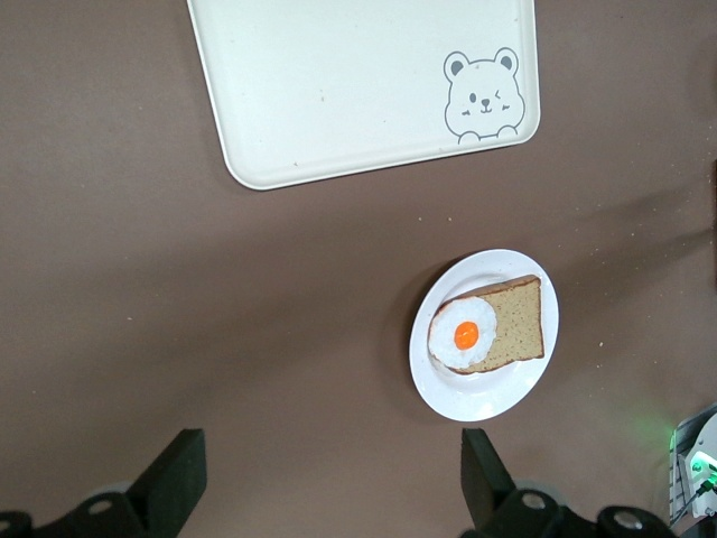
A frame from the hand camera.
Estimate how far from the lens the spot at (x=496, y=479) is.
Answer:
It's about 115 millimetres away.
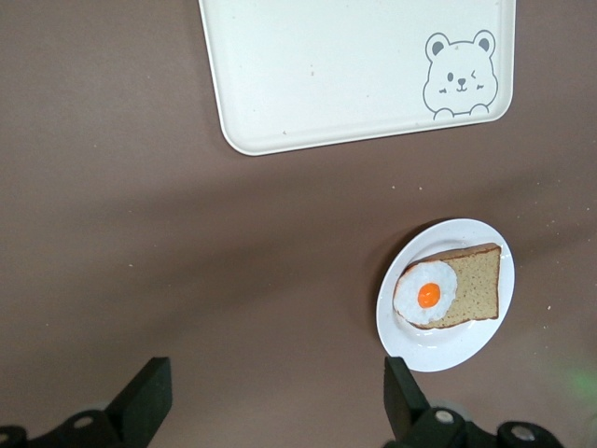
Estimate how far from the lens the spot at (x=290, y=249) is.
Answer:
It's about 435 millimetres away.
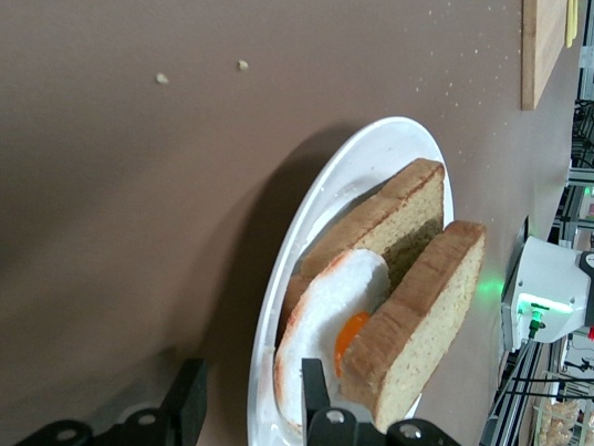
Estimate how far from the lens the spot at (x=166, y=19) is.
Answer:
It's about 141 millimetres away.
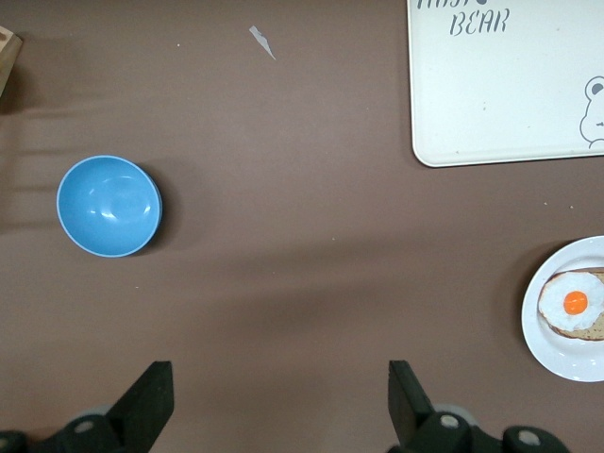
Estimate how far from the lens the spot at (x=407, y=394) is.
Answer:
It's about 121 millimetres away.
